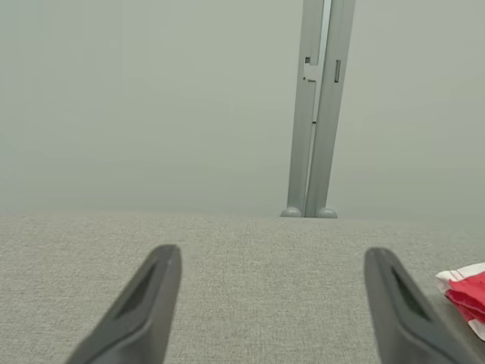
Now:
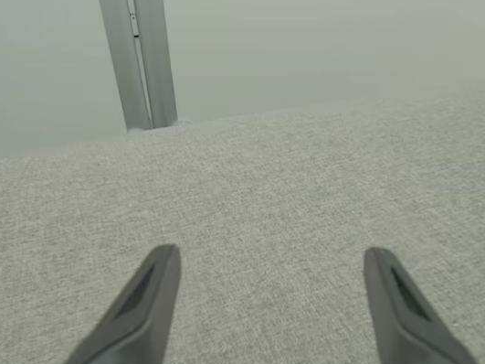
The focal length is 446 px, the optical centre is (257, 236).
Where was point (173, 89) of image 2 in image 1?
[328, 183]
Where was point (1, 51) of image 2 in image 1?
[219, 138]
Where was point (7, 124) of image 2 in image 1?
[207, 186]
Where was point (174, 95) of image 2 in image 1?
[328, 188]
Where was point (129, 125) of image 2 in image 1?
[288, 203]
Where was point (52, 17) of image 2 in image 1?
[258, 122]
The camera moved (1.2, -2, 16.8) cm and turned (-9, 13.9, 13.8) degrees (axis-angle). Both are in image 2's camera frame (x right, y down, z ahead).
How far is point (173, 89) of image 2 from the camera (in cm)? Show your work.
Same point in image 1: (328, 183)
Lens distortion: small
Corrected for the turn = (328, 183) rotated by (9, -13.9, -13.8) degrees = (197, 108)
Shift in x = 197 - 173 = 24 px
Pixels from centre = 197 - 257 = -60 px
Depth = (focal length × move right - pixels from centre × move ahead) / shift = (446 × 1.2 - (-60) × 16.8) / 24 = (535.2 - (-1008)) / 24 = 1543.2 / 24 = 64.3 cm
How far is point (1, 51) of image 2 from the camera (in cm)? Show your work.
Same point in image 1: (219, 138)
Lens distortion: too large to triangulate
Estimated depth ≈ 52.7 cm
